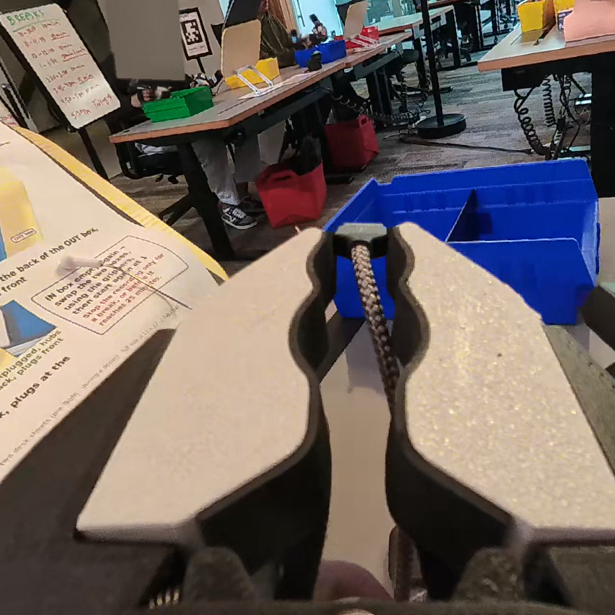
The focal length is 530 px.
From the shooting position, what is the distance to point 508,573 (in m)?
0.057

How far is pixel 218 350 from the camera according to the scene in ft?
0.297

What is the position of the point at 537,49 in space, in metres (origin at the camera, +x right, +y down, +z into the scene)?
(0.752, -0.840, 1.608)

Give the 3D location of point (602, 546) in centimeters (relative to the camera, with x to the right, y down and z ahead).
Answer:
(3.4, 2.7, 6.0)

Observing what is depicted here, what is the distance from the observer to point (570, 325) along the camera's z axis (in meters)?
0.511

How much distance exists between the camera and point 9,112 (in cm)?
143.2

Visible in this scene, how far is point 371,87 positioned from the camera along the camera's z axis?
4.165 meters

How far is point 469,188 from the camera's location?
673 millimetres

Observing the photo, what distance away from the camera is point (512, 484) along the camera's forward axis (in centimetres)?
6.6

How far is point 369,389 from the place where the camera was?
52.0cm

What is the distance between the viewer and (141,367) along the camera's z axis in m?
0.089
